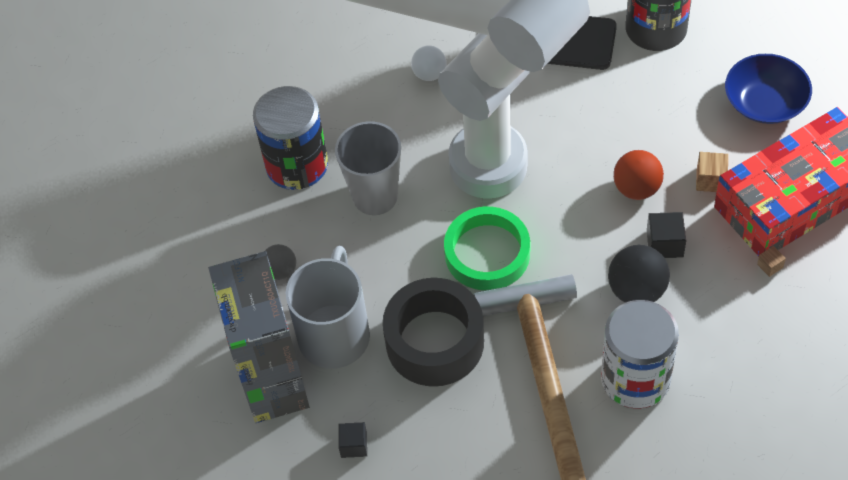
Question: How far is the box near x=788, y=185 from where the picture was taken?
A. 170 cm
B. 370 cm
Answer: A

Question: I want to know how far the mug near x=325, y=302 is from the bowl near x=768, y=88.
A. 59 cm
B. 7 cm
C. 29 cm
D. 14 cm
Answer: A

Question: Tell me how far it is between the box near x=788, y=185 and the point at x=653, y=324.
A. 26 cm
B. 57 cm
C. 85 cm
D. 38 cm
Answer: A

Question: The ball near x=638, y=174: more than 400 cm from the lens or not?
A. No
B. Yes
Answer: A

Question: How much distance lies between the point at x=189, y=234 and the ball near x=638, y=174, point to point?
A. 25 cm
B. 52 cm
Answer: B

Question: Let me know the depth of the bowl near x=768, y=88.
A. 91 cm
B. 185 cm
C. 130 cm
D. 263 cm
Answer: B

